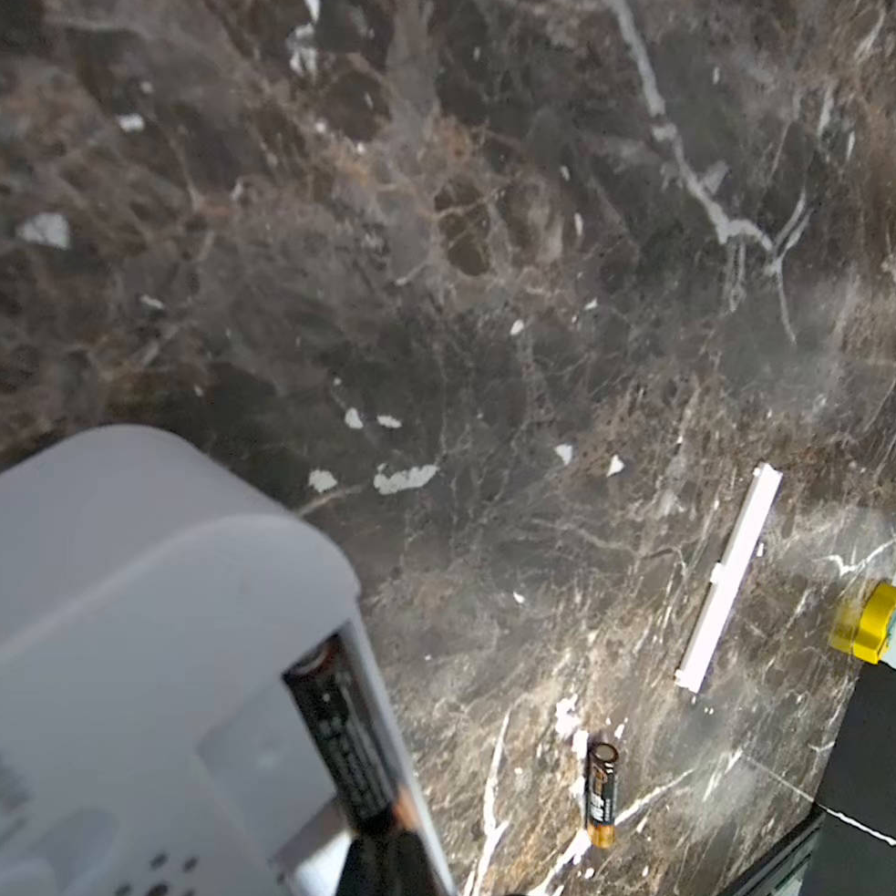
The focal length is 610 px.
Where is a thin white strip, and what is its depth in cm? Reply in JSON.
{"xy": [726, 576], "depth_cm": 26.3}
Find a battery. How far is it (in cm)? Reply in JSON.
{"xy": [599, 758], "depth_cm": 22.7}
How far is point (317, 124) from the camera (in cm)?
10.3
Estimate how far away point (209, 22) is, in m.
0.09
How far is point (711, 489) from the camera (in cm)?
23.6
